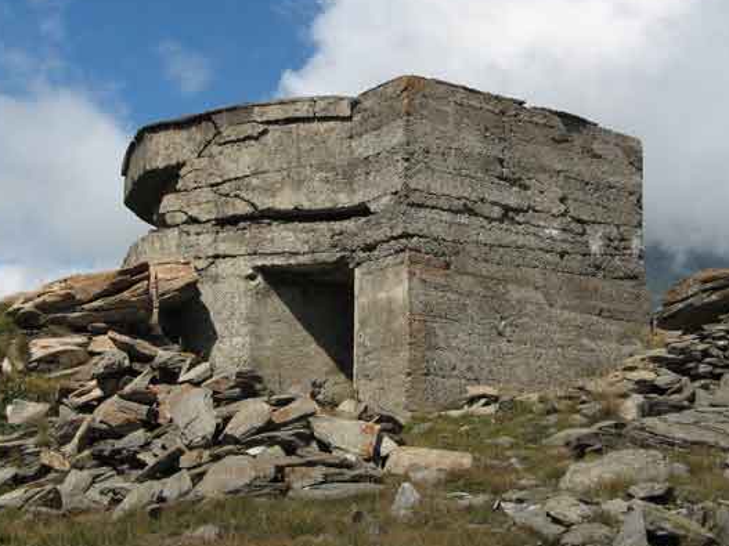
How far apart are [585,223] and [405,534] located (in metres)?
6.99

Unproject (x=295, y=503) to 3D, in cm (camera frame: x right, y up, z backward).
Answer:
(-55, -186, -878)

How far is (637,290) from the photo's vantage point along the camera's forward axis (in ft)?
46.9

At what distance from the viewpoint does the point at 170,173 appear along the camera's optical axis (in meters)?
14.7

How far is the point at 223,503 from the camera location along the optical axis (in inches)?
344

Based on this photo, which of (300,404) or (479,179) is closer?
(300,404)

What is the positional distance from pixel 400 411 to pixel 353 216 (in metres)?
2.69

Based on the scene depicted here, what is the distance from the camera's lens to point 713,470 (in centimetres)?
945

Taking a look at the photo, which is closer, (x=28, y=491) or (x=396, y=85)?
(x=28, y=491)

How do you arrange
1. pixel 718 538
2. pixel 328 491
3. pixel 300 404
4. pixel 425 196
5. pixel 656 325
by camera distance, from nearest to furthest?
1. pixel 718 538
2. pixel 328 491
3. pixel 300 404
4. pixel 425 196
5. pixel 656 325

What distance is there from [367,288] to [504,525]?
17.1ft

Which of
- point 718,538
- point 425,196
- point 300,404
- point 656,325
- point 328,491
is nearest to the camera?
point 718,538

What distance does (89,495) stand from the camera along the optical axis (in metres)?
9.57

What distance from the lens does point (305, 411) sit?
10680 mm

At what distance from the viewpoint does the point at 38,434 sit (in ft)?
37.6

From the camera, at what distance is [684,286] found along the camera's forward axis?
16.2 meters

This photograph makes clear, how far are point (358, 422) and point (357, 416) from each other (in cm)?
80

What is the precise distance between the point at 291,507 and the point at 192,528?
80cm

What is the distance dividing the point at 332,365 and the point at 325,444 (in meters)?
3.48

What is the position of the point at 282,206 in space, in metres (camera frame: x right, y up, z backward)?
(-1.02, 0.83, -13.59)

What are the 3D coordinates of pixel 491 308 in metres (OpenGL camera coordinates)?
(1.52, -0.43, -12.84)

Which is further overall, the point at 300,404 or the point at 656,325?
the point at 656,325

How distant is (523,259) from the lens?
13.3 meters
